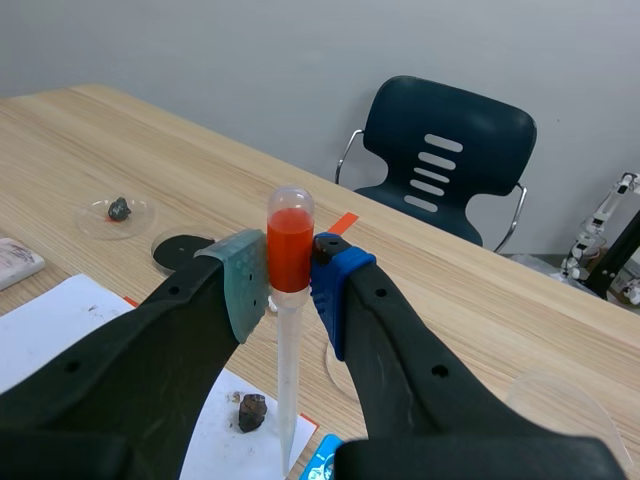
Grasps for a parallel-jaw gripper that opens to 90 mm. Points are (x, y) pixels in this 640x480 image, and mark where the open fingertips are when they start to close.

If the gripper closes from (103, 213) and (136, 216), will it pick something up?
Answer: Yes

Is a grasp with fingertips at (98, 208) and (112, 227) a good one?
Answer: No

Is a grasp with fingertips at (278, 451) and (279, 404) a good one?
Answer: No

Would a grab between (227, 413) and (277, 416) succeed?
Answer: Yes

